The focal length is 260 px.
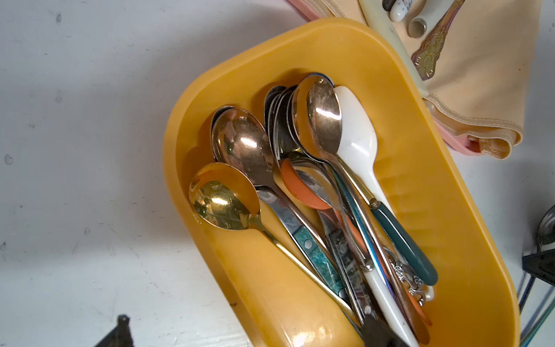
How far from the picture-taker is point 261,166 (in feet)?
0.592

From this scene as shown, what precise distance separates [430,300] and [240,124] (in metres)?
0.213

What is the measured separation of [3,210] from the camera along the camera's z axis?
0.135 meters

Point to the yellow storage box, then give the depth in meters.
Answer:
(447,208), 0.196 meters

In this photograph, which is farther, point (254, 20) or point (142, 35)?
point (254, 20)

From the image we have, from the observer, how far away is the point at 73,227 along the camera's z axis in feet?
0.485

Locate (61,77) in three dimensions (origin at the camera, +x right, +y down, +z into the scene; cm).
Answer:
(-14.2, -6.0, 15.7)

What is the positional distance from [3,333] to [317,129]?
0.737 feet

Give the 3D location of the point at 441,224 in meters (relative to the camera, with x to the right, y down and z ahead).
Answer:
(0.120, 0.036, 0.206)

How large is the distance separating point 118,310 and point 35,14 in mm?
189

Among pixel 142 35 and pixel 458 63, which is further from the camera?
pixel 458 63

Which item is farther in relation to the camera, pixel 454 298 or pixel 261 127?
pixel 454 298

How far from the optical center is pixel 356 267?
0.640 ft

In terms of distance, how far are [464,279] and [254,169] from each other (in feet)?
0.581

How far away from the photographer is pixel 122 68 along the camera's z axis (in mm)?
173

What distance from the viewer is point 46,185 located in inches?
5.72

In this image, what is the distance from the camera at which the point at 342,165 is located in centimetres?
20.0

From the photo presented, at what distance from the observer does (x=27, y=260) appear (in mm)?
136
